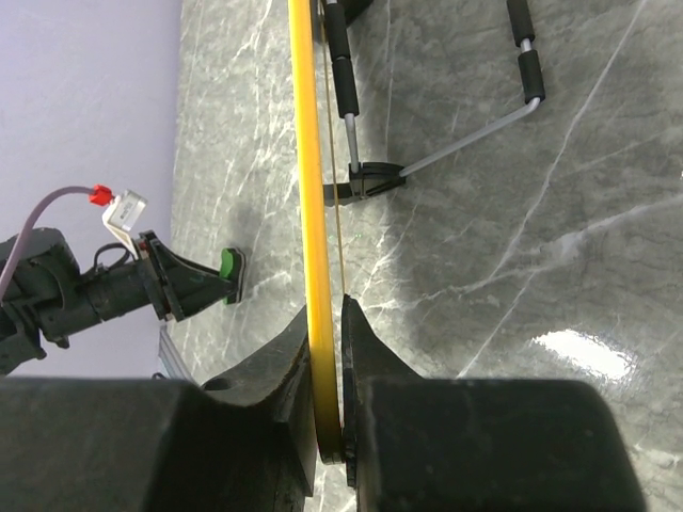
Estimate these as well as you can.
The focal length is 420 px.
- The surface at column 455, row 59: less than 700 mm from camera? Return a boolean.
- true
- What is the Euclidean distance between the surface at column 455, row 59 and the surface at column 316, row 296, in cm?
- 22.3 cm
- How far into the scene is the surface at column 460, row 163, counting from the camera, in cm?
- 26.8 cm
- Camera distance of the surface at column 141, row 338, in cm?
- 90.1 cm
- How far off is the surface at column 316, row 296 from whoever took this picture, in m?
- 0.108 m
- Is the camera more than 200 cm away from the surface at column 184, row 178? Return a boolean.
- false
